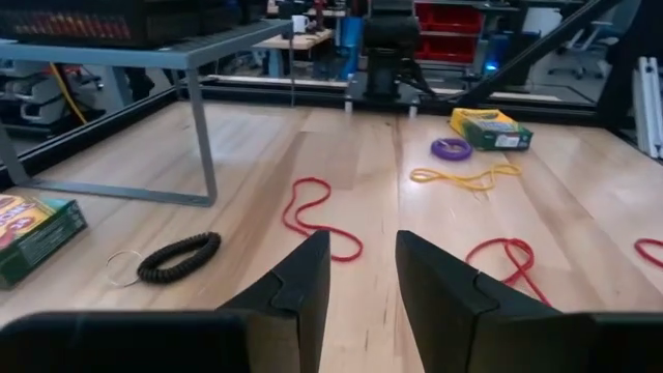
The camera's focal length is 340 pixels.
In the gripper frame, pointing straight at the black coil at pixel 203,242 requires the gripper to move down.
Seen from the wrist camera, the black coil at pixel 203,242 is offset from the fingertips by 11.4cm left.
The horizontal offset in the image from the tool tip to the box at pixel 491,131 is 19.3cm right.
